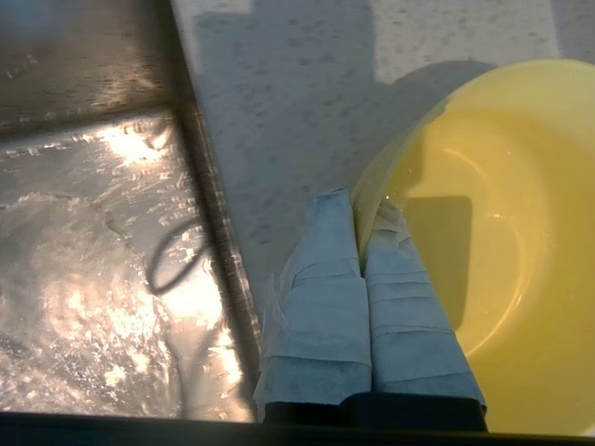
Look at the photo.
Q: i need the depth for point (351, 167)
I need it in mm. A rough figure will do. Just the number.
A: 165
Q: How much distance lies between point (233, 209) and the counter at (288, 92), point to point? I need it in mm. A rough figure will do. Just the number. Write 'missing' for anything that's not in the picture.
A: 52
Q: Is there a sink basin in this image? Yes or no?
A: yes
